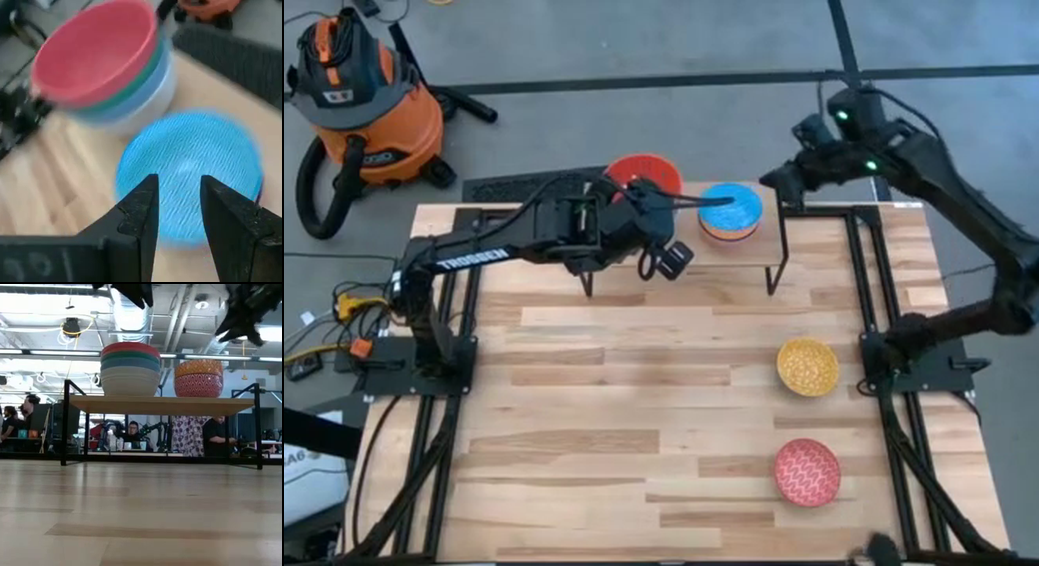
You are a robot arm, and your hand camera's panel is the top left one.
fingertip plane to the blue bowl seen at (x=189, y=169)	10.3cm
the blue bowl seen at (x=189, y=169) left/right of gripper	Right
